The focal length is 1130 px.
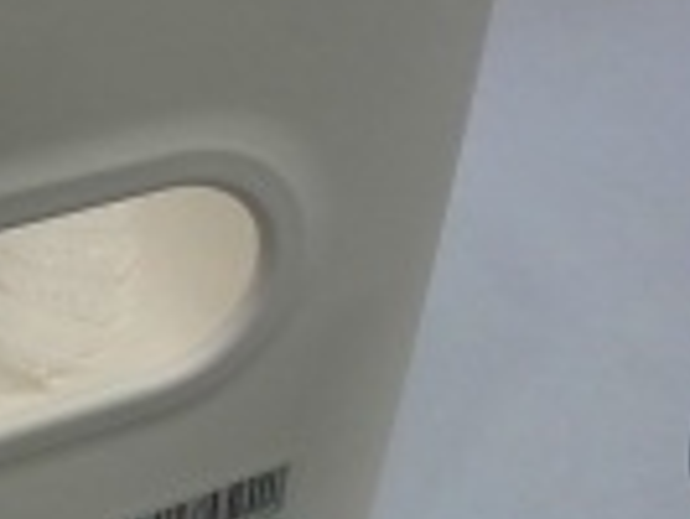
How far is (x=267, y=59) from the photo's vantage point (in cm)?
11.6

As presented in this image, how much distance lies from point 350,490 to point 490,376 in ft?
0.334

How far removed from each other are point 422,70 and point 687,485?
0.150 meters

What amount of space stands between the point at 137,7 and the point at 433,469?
16.2 centimetres

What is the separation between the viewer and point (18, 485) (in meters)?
0.130

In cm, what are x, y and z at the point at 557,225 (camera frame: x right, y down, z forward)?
(5.3, -0.9, 32.4)

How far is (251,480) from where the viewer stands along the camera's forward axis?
157mm

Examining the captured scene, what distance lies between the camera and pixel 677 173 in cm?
35.2

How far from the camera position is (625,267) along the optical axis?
312 millimetres

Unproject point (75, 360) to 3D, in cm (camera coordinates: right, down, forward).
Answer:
(-6.0, 2.3, 24.9)

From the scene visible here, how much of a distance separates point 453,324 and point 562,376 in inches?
1.04

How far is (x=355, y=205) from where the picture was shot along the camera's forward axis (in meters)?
0.137

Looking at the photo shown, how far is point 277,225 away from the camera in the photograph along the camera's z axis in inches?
5.13

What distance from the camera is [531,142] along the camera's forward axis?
358mm

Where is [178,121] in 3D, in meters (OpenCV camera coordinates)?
(-0.017, -0.014, 0.113)

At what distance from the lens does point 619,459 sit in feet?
0.840
